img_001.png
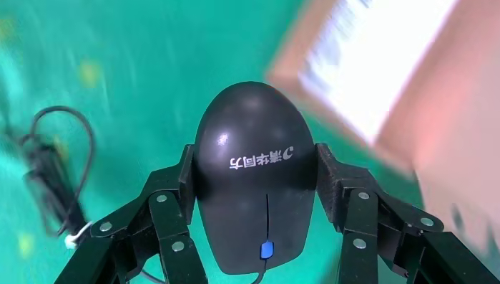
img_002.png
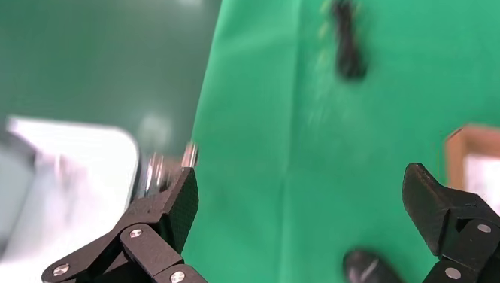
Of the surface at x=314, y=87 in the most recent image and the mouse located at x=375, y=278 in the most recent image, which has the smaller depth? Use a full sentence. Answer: Between the surface at x=314, y=87 in the most recent image and the mouse located at x=375, y=278 in the most recent image, the one closer to the camera is the mouse located at x=375, y=278 in the most recent image.
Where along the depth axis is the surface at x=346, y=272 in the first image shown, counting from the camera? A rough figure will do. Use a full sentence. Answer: The surface at x=346, y=272 in the first image shown lies at roughly 8 cm from the camera.
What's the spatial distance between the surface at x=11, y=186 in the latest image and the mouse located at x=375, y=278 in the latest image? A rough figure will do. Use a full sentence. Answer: As the crow flies, the surface at x=11, y=186 in the latest image to the mouse located at x=375, y=278 in the latest image is 48 cm.
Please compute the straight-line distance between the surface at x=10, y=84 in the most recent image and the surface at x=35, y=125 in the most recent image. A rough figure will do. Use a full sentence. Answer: The 3D distance between the surface at x=10, y=84 in the most recent image and the surface at x=35, y=125 in the most recent image comes to 9 cm.
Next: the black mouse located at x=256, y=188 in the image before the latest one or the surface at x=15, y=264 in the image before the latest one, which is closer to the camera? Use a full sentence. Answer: In the comparison between the black mouse located at x=256, y=188 in the image before the latest one and the surface at x=15, y=264 in the image before the latest one, the closer to the camera is the black mouse located at x=256, y=188 in the image before the latest one.
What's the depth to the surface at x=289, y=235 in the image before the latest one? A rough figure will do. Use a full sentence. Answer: The distance between the camera and the surface at x=289, y=235 in the image before the latest one comes out to 15 cm.
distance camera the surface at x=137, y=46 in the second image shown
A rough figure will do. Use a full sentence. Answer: The surface at x=137, y=46 in the second image shown is at a depth of 58 cm.
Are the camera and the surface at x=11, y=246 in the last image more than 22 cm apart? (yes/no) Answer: yes
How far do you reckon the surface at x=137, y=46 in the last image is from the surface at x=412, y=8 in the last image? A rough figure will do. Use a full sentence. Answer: The vector from the surface at x=137, y=46 in the last image to the surface at x=412, y=8 in the last image has a length of 53 cm.
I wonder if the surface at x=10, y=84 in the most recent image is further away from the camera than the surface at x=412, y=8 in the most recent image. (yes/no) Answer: no
